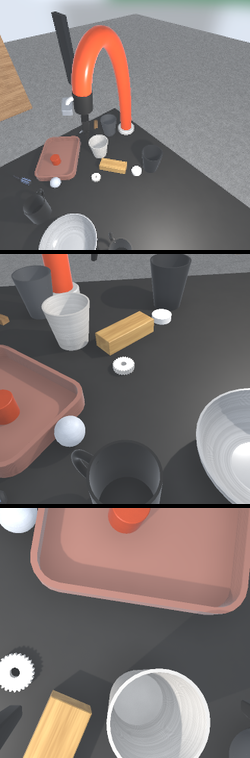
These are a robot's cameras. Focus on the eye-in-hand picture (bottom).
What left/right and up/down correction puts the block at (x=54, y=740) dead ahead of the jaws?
63 mm to the left / 86 mm down
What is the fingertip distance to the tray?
254 mm
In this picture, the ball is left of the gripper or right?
Left
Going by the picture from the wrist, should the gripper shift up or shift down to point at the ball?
Up
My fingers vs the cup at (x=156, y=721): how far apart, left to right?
43 mm to the right
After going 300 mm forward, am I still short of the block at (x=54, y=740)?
No
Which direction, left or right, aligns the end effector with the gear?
Left
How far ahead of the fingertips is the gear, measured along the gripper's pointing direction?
175 mm
